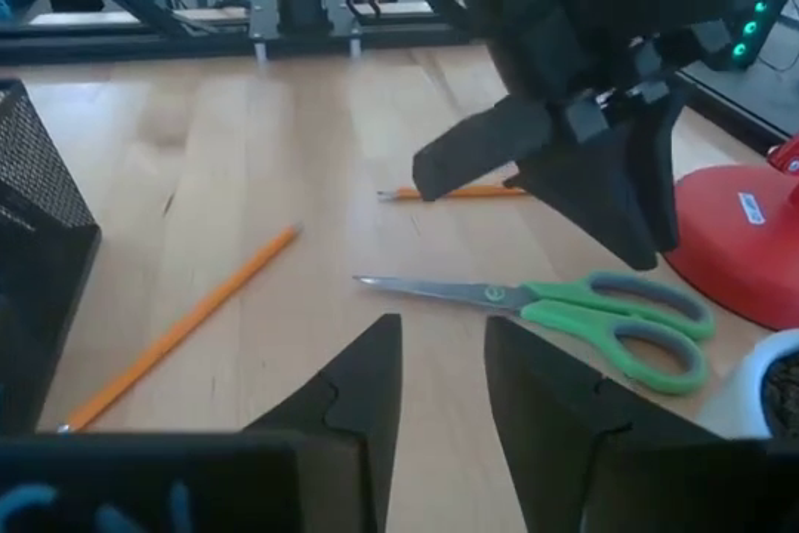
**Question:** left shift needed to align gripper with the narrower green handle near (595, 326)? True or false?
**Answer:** False.

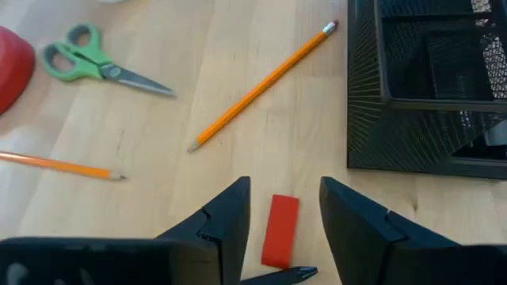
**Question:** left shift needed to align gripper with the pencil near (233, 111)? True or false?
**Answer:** True.

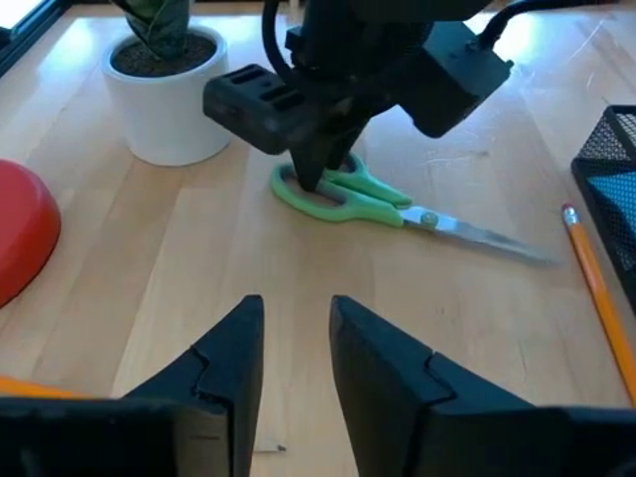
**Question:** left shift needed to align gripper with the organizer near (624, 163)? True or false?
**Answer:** False.

